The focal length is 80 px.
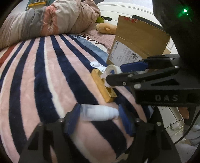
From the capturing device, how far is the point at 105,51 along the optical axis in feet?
1.170

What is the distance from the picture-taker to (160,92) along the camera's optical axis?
0.045 m

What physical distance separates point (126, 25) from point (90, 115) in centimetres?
22.0

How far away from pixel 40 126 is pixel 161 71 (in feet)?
0.465

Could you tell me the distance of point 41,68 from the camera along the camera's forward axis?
0.148m

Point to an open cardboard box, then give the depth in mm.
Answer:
(139,41), 141 mm

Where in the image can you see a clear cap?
(100, 113)

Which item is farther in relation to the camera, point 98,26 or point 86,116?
point 98,26

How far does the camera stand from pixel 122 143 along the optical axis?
0.093 meters

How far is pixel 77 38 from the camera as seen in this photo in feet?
1.363

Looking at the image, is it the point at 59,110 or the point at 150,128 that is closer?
the point at 150,128

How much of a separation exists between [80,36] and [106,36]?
0.200 m

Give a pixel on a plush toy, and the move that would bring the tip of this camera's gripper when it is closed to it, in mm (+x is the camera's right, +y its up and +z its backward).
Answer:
(106,28), offset (44, 403, -272)

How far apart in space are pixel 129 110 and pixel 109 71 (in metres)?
0.091

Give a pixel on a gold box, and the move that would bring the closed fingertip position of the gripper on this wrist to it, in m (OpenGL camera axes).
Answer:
[103,86], offset (0.008, 0.031, -0.023)

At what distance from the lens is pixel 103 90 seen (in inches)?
5.99

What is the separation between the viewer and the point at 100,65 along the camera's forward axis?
220mm

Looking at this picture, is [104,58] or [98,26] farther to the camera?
[98,26]

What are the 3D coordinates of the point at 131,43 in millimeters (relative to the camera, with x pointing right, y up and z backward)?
(81, 106, -162)

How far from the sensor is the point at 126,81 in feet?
0.288

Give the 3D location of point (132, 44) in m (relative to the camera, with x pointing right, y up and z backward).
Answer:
(0.083, 0.102, -0.161)
